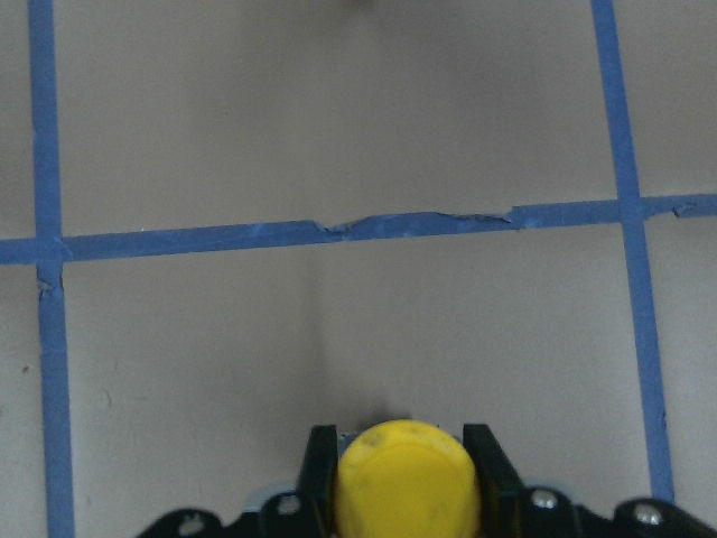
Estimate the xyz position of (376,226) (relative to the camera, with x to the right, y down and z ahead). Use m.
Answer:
(0.007, -0.017, 0.214)

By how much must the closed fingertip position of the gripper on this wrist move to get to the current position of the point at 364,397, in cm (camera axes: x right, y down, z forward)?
(-1.0, -0.6, 4.8)

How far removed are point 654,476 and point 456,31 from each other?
0.203 meters

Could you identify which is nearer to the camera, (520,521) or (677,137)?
(520,521)

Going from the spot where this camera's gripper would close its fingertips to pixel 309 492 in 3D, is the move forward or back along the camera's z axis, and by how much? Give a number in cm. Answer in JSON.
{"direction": "back", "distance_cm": 4.1}

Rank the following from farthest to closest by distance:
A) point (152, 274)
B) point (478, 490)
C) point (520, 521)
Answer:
1. point (152, 274)
2. point (478, 490)
3. point (520, 521)

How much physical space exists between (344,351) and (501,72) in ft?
0.442

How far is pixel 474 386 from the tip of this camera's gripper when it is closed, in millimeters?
63

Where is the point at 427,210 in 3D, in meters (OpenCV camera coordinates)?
(0.027, -0.024, 0.215)

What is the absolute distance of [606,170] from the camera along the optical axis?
8.72 inches

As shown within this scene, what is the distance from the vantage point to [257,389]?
0.206 m

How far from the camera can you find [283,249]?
211 millimetres

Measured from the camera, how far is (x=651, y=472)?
0.214 meters

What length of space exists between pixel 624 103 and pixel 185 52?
187 mm

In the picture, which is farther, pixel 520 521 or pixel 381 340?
pixel 381 340

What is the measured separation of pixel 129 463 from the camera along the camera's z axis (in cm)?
20.2

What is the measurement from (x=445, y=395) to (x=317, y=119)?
0.124m

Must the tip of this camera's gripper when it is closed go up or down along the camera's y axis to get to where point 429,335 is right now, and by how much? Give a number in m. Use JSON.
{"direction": "up", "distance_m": 0.031}

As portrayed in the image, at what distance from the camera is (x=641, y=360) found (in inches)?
8.53

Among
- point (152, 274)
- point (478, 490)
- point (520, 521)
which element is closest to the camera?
point (520, 521)

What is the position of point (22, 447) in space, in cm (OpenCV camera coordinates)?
(-13.0, 6.9, 19.9)

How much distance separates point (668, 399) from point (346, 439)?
0.135 meters

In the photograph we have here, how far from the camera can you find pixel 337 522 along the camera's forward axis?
0.146 m

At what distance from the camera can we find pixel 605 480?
0.697 ft

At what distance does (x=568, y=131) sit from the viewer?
0.222 meters

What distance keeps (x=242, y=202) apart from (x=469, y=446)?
0.127 m
